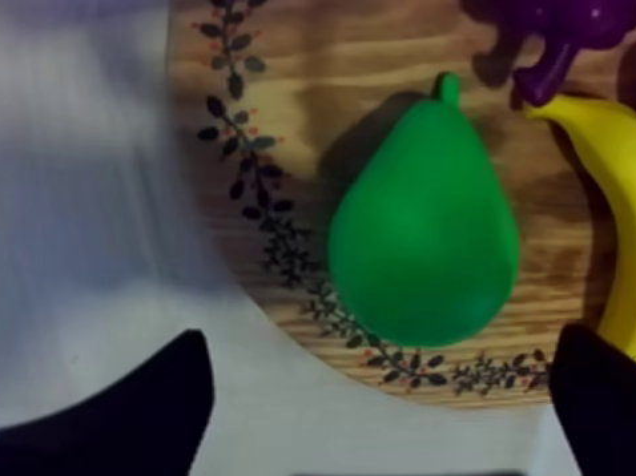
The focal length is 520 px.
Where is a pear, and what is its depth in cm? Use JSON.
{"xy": [425, 238], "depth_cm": 16.3}
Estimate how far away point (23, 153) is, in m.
0.175
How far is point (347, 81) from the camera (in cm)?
18.9
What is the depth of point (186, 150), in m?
0.185
